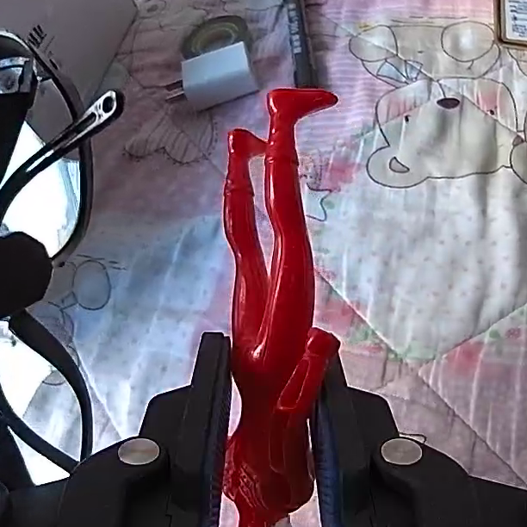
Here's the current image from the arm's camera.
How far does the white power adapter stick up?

1.7 centimetres

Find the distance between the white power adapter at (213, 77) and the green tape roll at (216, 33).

6.1 centimetres

